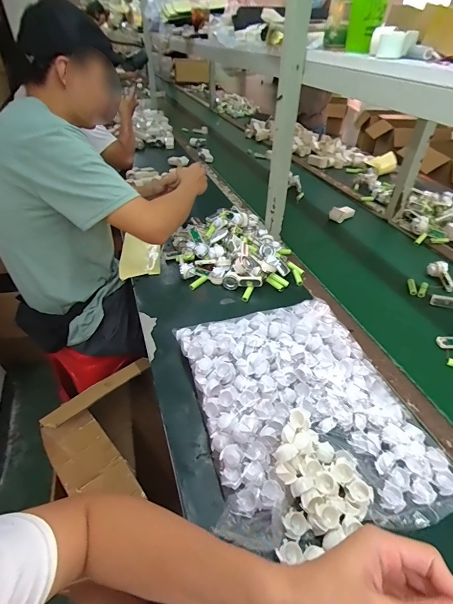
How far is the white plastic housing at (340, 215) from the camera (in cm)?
109.7
